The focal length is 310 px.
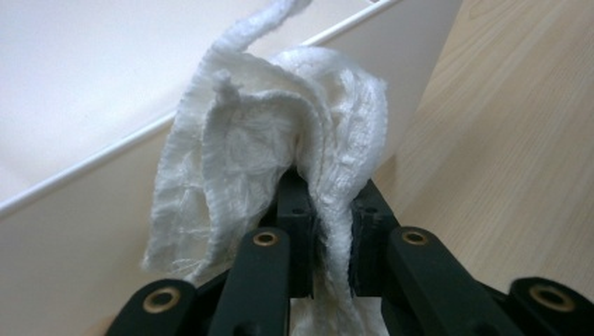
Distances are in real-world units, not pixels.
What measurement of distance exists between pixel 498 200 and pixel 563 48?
0.180 m

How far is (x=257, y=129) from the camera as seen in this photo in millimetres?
87

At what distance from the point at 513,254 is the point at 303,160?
0.568ft

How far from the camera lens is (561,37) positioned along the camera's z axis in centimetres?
28.1

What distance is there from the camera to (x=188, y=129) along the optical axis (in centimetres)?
8.5

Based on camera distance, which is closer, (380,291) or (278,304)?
(278,304)

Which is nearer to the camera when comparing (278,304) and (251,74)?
(278,304)

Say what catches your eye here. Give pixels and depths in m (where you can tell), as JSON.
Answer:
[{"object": "cloth", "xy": [266, 140], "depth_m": 0.089}, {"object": "bin wall", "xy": [69, 231]}]

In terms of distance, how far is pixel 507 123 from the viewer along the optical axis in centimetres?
23.8

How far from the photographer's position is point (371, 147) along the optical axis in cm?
8.3

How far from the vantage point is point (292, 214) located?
0.078 m

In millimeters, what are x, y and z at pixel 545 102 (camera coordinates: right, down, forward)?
(202, -53, 245)

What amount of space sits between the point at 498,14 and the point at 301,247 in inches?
13.89

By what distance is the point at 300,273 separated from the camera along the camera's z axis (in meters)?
0.080

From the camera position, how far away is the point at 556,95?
24.7cm

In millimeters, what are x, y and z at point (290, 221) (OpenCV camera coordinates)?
(-2, 14, 78)

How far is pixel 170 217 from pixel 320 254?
0.046 m

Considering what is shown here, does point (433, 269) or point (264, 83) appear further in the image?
point (264, 83)
